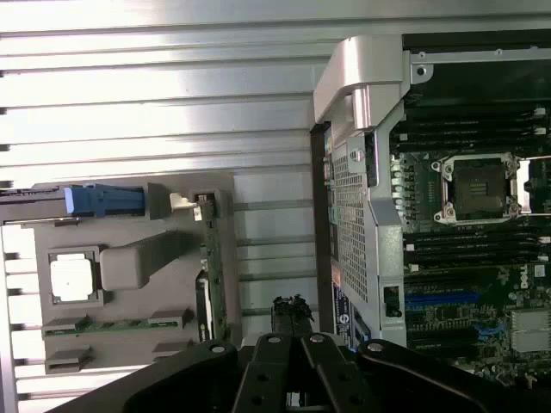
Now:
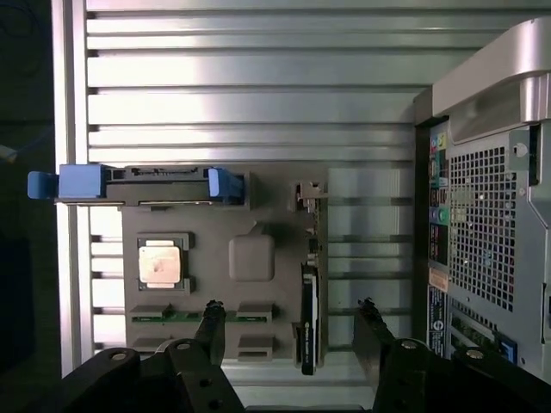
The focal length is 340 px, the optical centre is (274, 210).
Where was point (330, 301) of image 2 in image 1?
[243, 302]
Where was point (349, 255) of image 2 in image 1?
[259, 257]
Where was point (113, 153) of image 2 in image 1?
[25, 171]
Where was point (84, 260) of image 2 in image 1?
[0, 278]
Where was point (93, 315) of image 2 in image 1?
[11, 332]
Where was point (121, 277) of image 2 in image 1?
[38, 292]
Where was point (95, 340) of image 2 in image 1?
[15, 356]
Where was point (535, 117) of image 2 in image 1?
[364, 125]
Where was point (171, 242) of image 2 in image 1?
[82, 255]
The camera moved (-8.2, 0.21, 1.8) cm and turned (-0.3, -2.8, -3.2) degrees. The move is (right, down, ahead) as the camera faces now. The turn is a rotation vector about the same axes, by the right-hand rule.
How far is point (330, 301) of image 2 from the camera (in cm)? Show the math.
In image 1: (243, 302)
Lens distortion: small
Without the rotation = (243, 302) rotated by (0.3, 2.8, 3.2) degrees = (255, 298)
Parallax in x = 255 − 330 = -75 px
Pixels from centre = 255 − 274 = -19 px
Depth = (focal length × move right − pixels from centre × move ahead) / parallax = (340 × (-8.2) − (-19) × 1.8) / (-75) = (-2788 − (-34.2)) / (-75) = -2753.8 / (-75) = 36.7 cm
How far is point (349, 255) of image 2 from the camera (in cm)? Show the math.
In image 1: (259, 257)
Lens distortion: small
Without the rotation = (259, 257) rotated by (0.3, 2.8, 3.2) degrees = (273, 255)
Parallax in x = 273 − 349 = -76 px
Pixels from centre = 273 − 274 = -1 px
Depth = (focal length × move right − pixels from centre × move ahead) / parallax = (340 × (-8.2) − (-1) × 1.8) / (-76) = (-2788 − (-1.8)) / (-76) = -2786.2 / (-76) = 36.7 cm
